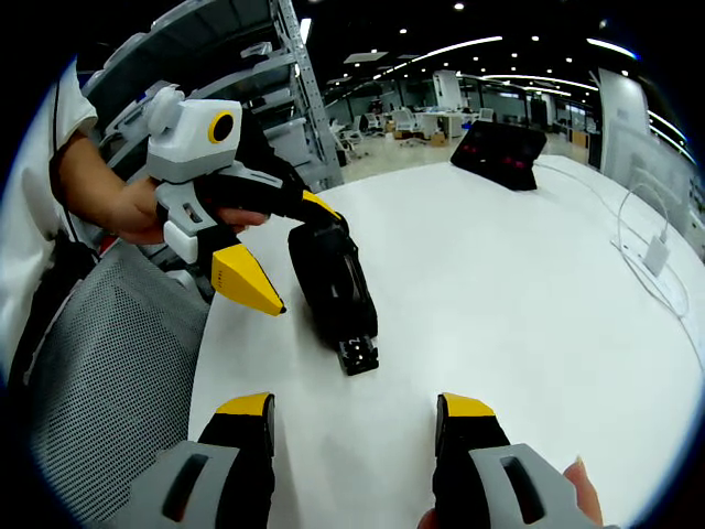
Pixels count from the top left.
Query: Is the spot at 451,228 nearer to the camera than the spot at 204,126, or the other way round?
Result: spot at 204,126
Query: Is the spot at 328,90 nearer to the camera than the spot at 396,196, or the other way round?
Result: spot at 396,196
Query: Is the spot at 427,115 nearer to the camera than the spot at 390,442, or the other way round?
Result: spot at 390,442
